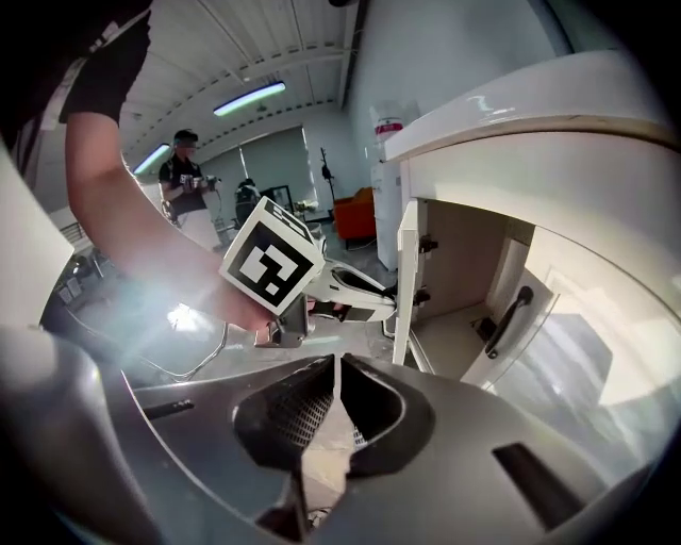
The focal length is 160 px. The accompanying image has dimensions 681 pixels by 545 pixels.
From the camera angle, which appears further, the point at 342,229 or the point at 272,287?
the point at 342,229

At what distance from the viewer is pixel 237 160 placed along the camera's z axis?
2.90 meters

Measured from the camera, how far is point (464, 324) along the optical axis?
52.9 cm

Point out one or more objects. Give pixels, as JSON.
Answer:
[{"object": "black handle", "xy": [509, 318]}]

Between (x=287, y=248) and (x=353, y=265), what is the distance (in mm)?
1451

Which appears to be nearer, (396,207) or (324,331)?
(324,331)

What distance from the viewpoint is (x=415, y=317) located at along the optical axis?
55.9cm

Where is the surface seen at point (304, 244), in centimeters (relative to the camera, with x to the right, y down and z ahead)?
(-2.6, -2.3, 11.6)

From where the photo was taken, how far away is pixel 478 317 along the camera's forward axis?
1.749 feet

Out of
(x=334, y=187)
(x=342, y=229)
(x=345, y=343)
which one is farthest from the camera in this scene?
(x=334, y=187)

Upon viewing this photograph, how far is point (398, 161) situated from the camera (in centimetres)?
32.0

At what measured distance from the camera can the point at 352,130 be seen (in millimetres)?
2518

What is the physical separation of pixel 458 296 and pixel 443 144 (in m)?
0.55

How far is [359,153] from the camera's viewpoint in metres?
2.63

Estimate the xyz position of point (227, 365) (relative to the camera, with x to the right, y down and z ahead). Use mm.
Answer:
(-725, 579, 830)

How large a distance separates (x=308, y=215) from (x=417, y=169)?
3889 millimetres

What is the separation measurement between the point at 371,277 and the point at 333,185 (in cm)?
290.3

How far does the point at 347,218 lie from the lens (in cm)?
169.4
